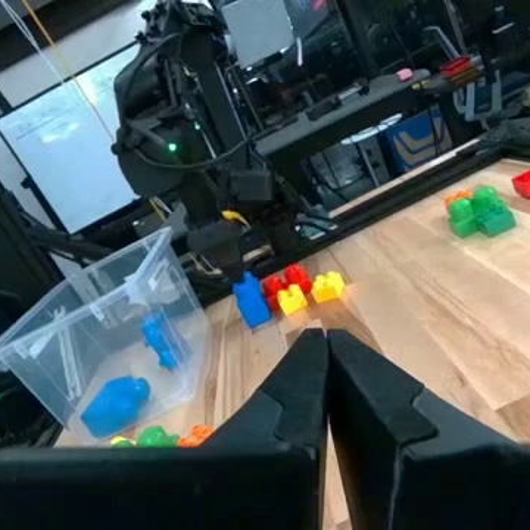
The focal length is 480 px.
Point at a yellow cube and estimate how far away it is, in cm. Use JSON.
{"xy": [329, 281], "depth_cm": 58.0}
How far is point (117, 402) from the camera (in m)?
0.500
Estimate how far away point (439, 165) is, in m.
0.831
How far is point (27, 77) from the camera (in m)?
3.352
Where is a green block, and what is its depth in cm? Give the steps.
Pixel: (496, 221)
Opposite edges: (480, 229), (511, 213)
Size in pixels = sqrt((511 - 480)^2 + (229 - 213)^2) = 35 px
Real size: about 3.7 cm
Depth = focal length * real size / size in pixels = 480 * 3.7 / 35 = 50.7 cm
